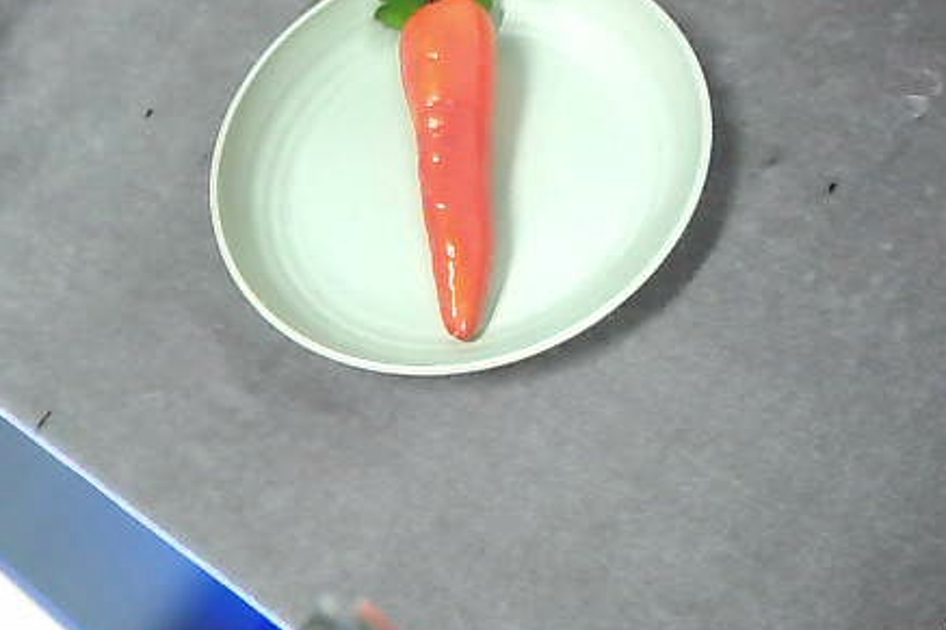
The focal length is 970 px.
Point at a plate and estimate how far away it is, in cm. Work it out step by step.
Position in the image: (605, 122)
Opposite edges: (215, 221), (709, 112)
Apparent span = sqrt((709 - 215)^2 + (221 - 112)^2) = 506 px
Physical span ≈ 19.7 cm
Distance = focal length * physical span / apparent span = 970 * 19.7 / 506 = 37.8 cm
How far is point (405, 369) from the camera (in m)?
0.365
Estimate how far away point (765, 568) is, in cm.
33.0
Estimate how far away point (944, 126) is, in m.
0.366
